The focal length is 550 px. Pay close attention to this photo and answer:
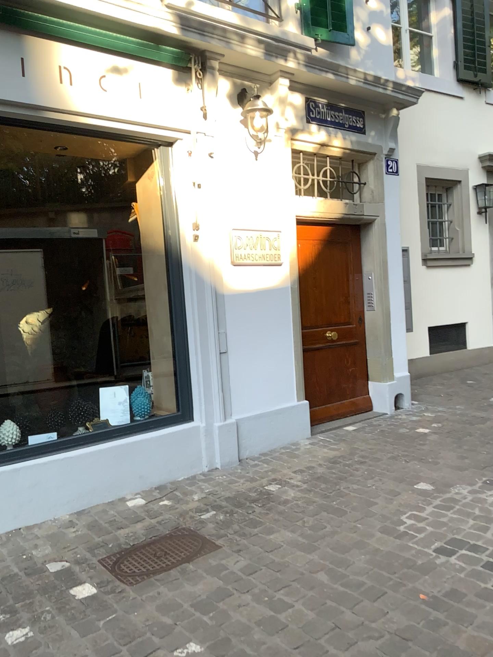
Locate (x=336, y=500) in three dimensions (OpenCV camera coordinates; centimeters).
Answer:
(57, 112, 344)

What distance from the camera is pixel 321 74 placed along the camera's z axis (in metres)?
4.44

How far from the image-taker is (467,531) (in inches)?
115

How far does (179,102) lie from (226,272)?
1.21 metres

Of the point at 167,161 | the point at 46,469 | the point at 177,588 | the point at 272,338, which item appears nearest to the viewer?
the point at 177,588

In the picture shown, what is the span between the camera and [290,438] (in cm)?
443

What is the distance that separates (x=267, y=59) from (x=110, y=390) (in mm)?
2693

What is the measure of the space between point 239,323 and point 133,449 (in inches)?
47.1

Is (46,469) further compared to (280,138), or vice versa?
(280,138)

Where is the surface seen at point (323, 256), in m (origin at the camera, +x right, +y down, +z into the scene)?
(0.69, -0.57, 4.84)

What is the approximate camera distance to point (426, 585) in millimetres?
2418

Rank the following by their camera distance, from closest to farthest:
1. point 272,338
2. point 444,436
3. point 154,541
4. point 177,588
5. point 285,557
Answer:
point 177,588, point 285,557, point 154,541, point 272,338, point 444,436

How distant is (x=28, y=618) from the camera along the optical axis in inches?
91.8

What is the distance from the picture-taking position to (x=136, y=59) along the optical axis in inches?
138

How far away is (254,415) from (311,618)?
6.55 ft

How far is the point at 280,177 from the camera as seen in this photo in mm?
4352

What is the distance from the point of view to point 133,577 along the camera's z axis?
2654mm

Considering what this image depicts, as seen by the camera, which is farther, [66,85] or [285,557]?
[66,85]

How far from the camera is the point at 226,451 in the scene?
13.1 feet

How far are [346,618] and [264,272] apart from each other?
8.43 ft

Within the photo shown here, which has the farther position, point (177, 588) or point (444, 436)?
point (444, 436)

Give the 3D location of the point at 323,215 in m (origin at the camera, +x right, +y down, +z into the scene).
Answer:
(0.66, -0.89, 4.64)

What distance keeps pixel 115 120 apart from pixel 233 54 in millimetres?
995
